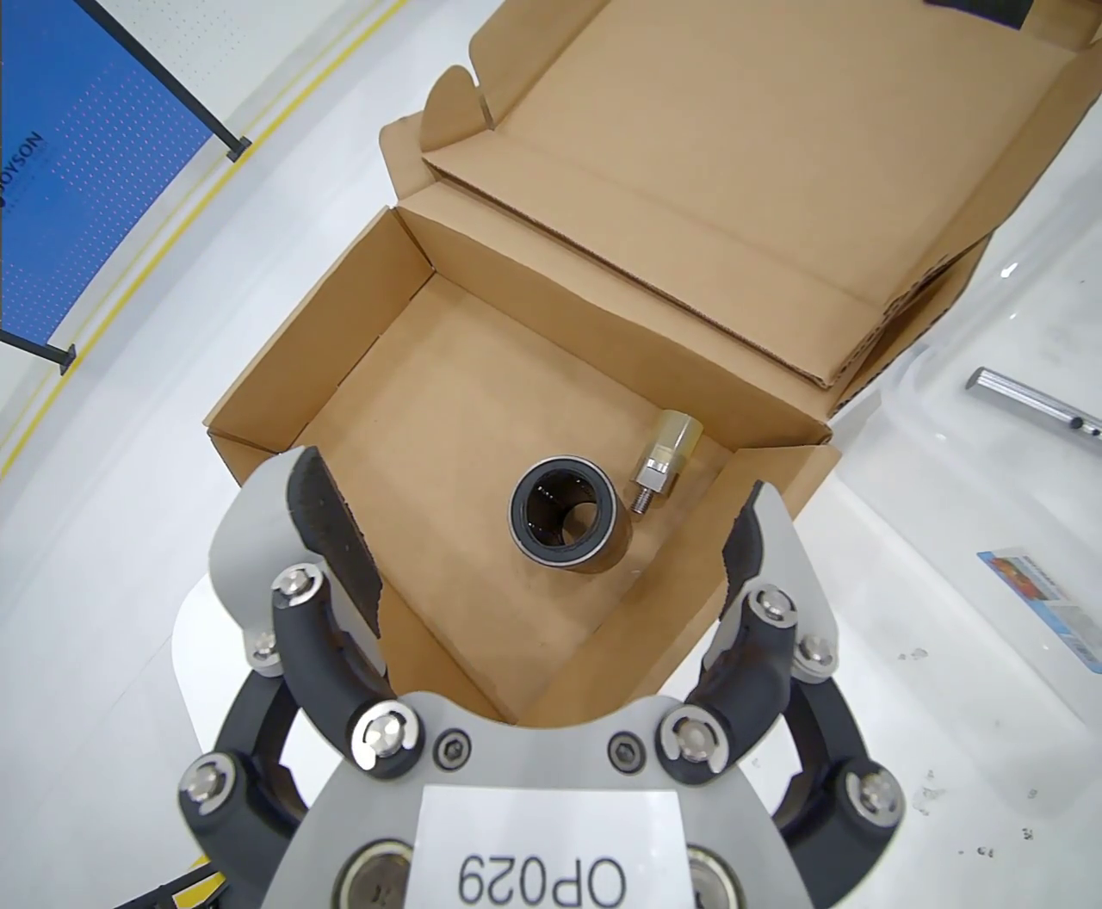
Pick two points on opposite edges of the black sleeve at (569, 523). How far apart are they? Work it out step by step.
Real size ~ 4.9 cm
Edge pixels: (564, 570), (577, 458)
Size in pixels = sqrt((577 - 564)**2 + (570 - 458)**2) = 113 px
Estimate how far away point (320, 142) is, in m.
1.615
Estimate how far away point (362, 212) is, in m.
1.423
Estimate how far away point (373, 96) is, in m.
1.596
